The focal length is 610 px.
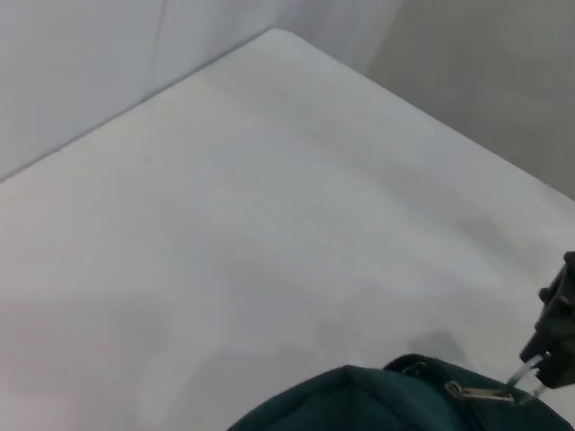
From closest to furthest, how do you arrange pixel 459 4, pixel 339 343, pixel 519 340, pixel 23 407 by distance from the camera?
1. pixel 23 407
2. pixel 339 343
3. pixel 519 340
4. pixel 459 4

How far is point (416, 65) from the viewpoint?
1366 millimetres

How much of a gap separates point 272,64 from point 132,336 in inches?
15.21

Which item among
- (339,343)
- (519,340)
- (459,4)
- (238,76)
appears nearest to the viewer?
(339,343)

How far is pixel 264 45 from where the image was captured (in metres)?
0.685

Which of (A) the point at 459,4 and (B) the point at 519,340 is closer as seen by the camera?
(B) the point at 519,340

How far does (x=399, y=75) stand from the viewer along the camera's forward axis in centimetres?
138.7

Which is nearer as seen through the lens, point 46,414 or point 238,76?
point 46,414

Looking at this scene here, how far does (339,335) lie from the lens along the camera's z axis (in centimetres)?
43.7

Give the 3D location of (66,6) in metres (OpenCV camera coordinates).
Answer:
(-0.129, -0.122, 0.358)

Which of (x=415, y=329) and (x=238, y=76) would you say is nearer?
(x=415, y=329)

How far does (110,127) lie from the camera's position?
494 mm

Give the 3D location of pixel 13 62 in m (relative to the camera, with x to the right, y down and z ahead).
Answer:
(-0.156, -0.087, 0.347)

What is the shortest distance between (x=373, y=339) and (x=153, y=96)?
283mm

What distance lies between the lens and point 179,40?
0.519 meters

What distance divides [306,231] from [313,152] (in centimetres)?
11.2

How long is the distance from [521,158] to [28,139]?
119.7 centimetres

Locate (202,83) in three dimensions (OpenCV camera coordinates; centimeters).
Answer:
(-8.1, -12.6, 58.7)

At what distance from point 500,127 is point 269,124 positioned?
928 millimetres

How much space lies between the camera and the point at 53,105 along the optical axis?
0.410 meters

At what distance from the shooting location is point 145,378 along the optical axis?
35.6 centimetres

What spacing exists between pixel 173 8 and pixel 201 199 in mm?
149

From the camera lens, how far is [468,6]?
126.0cm
